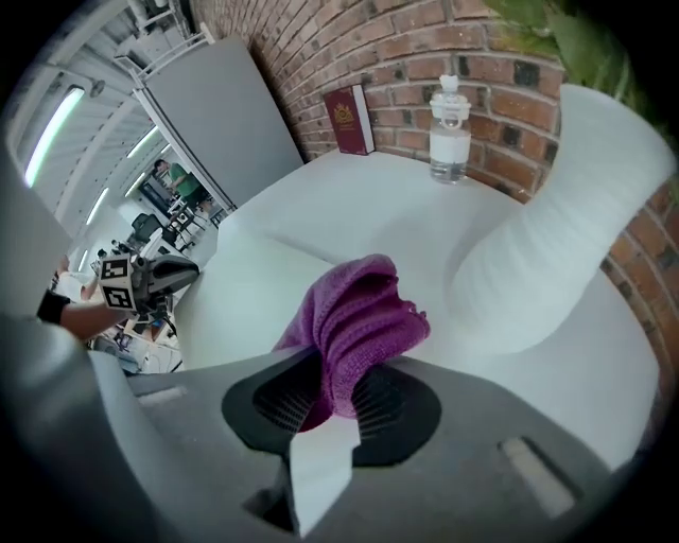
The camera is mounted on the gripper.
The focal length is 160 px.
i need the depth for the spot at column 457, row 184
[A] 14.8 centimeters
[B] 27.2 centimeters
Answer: [B]
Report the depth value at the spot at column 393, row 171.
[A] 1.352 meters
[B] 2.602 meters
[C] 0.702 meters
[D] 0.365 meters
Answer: [D]
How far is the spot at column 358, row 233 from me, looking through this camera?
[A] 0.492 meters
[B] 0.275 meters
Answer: [B]
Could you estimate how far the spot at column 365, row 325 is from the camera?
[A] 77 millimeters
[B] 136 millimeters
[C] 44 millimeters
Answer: [A]
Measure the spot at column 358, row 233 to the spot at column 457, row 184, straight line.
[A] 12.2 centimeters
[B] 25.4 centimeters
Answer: [B]
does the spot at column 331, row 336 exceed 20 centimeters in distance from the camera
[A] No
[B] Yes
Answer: [A]
